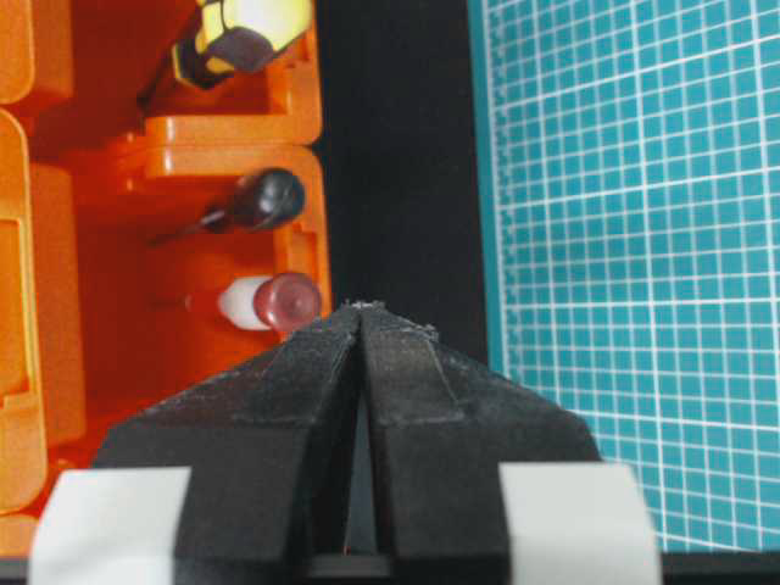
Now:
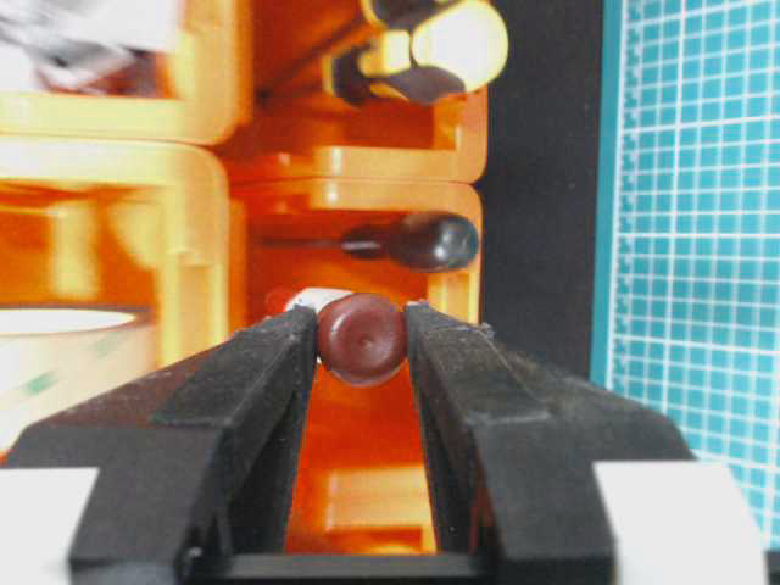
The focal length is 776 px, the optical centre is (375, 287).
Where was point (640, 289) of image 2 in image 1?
[524, 258]
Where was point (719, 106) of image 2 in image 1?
[575, 73]
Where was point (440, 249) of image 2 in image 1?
[265, 201]
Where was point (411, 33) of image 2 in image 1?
[222, 2]
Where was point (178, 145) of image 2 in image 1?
out of view
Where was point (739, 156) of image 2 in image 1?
[596, 118]
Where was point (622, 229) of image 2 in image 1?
[502, 202]
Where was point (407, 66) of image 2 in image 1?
[221, 32]
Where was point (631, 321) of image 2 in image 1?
[519, 290]
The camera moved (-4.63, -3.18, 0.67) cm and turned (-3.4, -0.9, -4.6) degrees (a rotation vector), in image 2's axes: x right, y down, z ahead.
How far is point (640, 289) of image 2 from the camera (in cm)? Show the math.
Same point in image 1: (524, 258)
Lens distortion: small
Without the rotation = (524, 258) rotated by (3.4, 0.9, 4.6) degrees = (541, 224)
Shift in x = 541 - 640 = -99 px
Pixels from centre = 541 - 375 = 166 px
Depth = (focal length * move right - pixels from centre * move ahead) / shift = (776 * (-4.63) - 166 * 0.67) / (-99) = (-3592.88 - 111.22) / (-99) = -3704.1 / (-99) = 37.4 cm
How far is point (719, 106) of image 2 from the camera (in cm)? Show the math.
Same point in image 1: (575, 73)
Lens distortion: small
Without the rotation = (575, 73) rotated by (3.4, 0.9, 4.6) degrees = (611, 39)
Shift in x = 611 - 719 = -108 px
Pixels from centre = 611 - 375 = 236 px
Depth = (focal length * move right - pixels from centre * move ahead) / shift = (776 * (-4.63) - 236 * 0.67) / (-108) = (-3592.88 - 158.12) / (-108) = -3751 / (-108) = 34.7 cm
